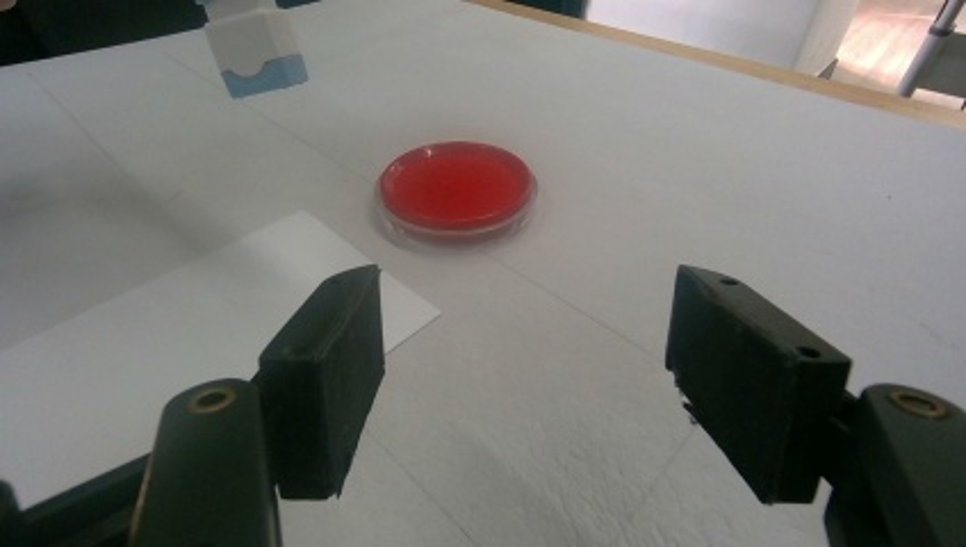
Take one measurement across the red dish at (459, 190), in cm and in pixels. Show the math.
Actual size ≈ 7.5 cm
Opposite edges: (377, 192), (534, 192)
Size in the image = 534 - 377 = 157 px
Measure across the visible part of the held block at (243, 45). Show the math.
Actual size ≈ 2.6 cm
Opposite edges: (215, 55), (290, 30)
Size in the image = √((290 - 215)² + (55 - 30)²) = 79 px
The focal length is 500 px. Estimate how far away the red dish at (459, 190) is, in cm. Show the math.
Distance = focal length · actual size / size in the image = 500 · 7.5 / 157 = 23.9 cm
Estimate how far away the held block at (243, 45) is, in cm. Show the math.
Distance = focal length · actual size / size in the image = 500 · 2.6 / 79 = 16.5 cm
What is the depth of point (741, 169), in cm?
27.8
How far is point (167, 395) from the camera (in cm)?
17.0
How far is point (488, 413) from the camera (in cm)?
16.5
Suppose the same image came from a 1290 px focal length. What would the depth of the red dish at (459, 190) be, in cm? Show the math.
Distance = focal length · actual size / size in the image = 1290 · 7.5 / 157 = 61.6 cm
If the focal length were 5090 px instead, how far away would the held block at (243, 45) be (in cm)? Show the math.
Distance = focal length · actual size / size in the image = 5090 · 2.6 / 79 = 167.5 cm
